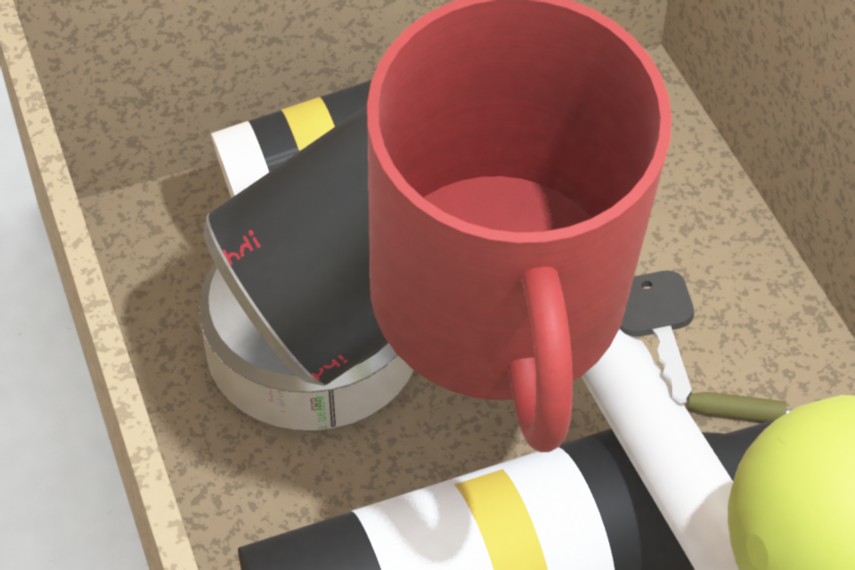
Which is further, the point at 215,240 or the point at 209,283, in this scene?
the point at 209,283

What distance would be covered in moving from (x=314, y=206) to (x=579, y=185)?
0.295ft

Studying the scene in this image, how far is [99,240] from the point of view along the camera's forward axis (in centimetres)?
71.0

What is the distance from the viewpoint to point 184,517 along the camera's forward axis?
628 millimetres

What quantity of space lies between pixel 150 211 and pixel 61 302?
57 millimetres

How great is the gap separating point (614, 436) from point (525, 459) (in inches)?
1.25

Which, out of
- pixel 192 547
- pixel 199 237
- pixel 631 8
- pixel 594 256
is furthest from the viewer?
pixel 631 8

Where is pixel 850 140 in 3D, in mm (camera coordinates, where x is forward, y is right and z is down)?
(637, 159, -54)

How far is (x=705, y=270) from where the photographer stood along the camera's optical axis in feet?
2.300

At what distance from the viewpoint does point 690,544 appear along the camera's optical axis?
1.723 feet

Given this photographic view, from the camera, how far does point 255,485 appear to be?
0.636 meters

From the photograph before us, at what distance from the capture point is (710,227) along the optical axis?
71.5cm

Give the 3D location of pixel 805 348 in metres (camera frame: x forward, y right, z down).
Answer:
(0.676, 0.151, 0.025)

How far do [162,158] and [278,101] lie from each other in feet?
0.181

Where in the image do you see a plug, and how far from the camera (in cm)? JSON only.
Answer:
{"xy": [737, 406], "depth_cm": 64.9}

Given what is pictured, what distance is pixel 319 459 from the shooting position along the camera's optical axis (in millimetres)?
643

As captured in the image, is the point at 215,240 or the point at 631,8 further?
the point at 631,8

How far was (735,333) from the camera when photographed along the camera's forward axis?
0.681m
